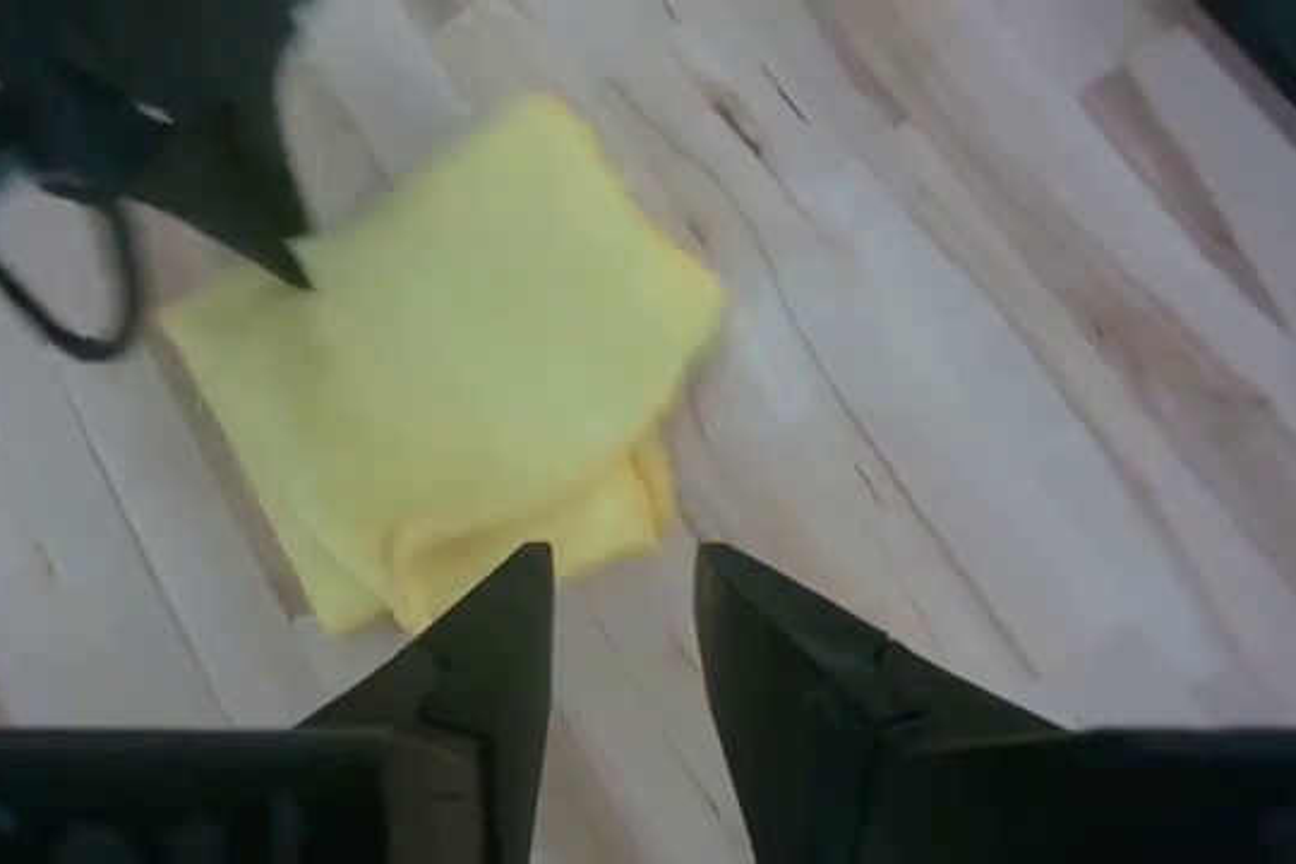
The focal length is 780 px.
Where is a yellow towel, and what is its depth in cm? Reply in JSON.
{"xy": [438, 394], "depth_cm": 28.6}
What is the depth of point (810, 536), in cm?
27.7
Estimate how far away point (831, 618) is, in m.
0.079
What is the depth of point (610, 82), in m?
0.308
